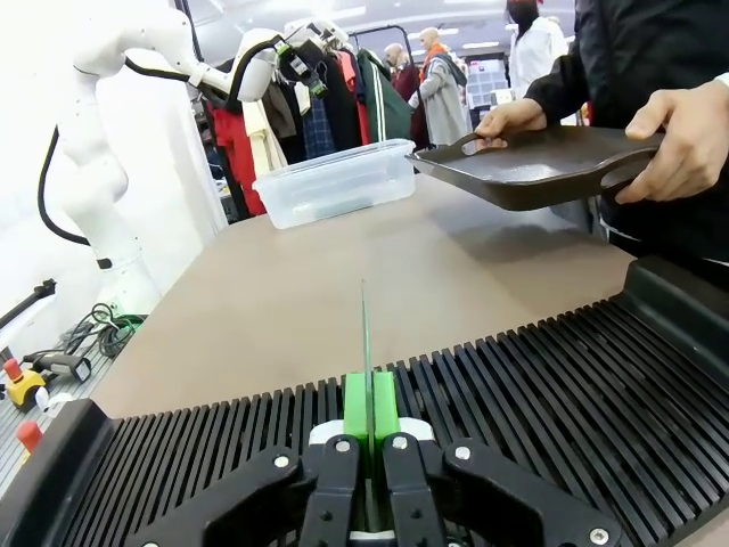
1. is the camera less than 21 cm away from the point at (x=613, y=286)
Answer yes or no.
no
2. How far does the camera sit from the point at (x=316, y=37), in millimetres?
~730 mm
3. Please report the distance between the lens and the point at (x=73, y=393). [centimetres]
~64.5 cm
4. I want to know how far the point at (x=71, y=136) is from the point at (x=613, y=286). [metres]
~1.017 m
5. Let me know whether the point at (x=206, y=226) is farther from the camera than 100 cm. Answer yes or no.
yes
